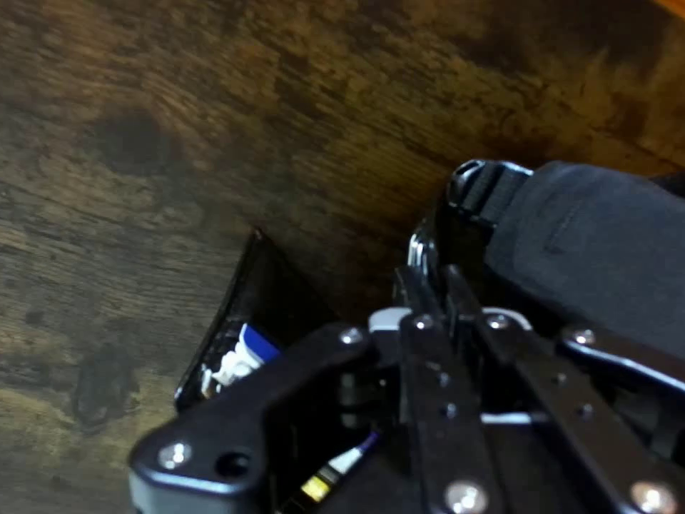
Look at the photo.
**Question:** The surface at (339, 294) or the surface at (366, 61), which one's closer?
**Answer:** the surface at (366, 61)

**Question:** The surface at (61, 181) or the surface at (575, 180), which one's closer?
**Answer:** the surface at (575, 180)

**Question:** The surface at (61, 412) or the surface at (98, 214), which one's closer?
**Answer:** the surface at (98, 214)

